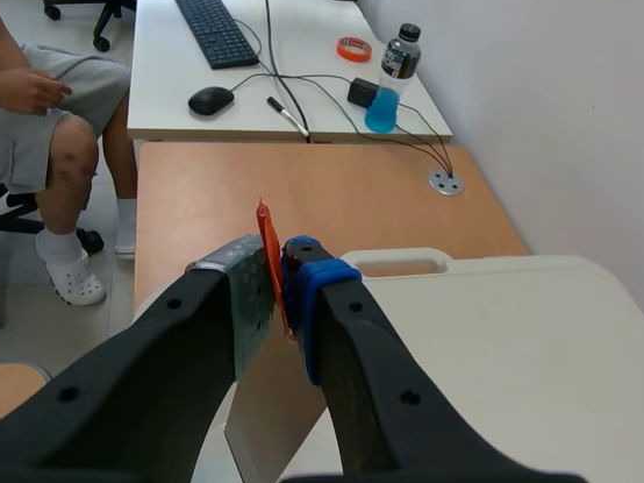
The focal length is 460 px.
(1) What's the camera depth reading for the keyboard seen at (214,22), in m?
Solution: 1.09
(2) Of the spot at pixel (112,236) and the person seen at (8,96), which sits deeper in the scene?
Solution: spot at pixel (112,236)
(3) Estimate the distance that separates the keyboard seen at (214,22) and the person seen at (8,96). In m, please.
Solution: 0.48
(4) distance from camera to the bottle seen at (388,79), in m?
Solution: 0.89
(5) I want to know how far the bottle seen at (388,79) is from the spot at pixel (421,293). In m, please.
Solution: 0.57
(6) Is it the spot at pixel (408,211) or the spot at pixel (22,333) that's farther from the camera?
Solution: spot at pixel (22,333)
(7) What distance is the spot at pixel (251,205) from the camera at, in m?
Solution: 0.78
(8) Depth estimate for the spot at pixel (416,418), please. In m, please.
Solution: 0.06
